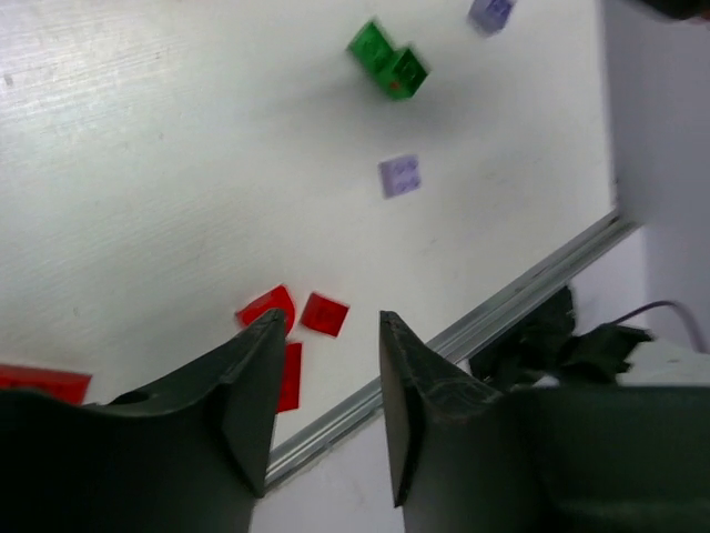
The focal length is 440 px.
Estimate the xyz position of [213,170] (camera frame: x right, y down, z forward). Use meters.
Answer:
(-0.103, -0.077, 0.335)

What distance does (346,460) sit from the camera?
457mm

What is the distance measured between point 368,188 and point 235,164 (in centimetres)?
12.7

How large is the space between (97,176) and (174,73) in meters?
0.09

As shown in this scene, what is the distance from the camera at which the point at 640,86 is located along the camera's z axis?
0.58 metres

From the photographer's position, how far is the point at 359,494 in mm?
478

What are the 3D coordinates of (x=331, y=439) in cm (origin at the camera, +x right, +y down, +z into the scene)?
(-1.6, 17.4, 44.9)

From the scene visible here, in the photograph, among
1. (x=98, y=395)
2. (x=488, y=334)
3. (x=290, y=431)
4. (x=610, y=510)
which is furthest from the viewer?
(x=488, y=334)

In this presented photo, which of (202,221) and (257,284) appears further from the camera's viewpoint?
(257,284)

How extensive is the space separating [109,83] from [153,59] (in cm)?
3.5

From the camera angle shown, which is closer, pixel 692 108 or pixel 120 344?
pixel 120 344

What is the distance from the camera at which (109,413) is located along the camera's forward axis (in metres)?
0.04

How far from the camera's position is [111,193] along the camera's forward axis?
0.994 ft

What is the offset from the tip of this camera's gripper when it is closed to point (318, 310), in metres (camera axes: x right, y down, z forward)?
(-0.019, 0.018, 0.238)

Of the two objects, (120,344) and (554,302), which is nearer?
(120,344)

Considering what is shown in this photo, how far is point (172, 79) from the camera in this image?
0.31 meters

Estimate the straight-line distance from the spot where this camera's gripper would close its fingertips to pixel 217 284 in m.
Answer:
0.23

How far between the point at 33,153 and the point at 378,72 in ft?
0.88

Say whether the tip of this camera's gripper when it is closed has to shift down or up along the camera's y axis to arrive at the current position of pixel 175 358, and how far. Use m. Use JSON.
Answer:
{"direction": "down", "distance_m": 0.054}

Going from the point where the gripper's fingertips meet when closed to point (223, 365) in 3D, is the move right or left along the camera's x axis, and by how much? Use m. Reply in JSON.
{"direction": "left", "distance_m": 0.021}

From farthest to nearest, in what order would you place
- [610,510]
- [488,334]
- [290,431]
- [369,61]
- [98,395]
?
1. [488,334]
2. [290,431]
3. [369,61]
4. [98,395]
5. [610,510]

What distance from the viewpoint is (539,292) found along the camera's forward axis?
0.58m

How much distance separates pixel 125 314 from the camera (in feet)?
1.06

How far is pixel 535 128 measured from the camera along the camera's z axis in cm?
51.1

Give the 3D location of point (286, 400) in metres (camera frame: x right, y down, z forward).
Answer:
(-0.053, 0.115, 0.385)

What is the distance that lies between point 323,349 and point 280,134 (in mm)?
200

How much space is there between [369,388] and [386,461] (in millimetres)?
95
